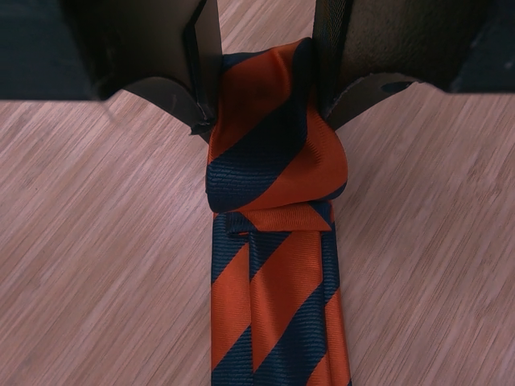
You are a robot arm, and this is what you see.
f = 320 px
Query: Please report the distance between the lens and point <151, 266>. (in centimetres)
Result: About 14.3 centimetres
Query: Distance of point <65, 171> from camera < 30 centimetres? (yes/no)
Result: Yes
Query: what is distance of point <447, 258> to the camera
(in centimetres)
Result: About 13.4 centimetres
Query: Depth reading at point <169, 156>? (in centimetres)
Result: About 15.7 centimetres
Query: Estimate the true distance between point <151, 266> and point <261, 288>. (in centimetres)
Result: About 5.2 centimetres
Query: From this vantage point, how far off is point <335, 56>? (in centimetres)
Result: About 7.1 centimetres
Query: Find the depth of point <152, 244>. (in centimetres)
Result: About 14.5 centimetres
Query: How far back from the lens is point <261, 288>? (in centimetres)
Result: About 12.9 centimetres
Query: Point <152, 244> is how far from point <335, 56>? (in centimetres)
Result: About 11.4 centimetres
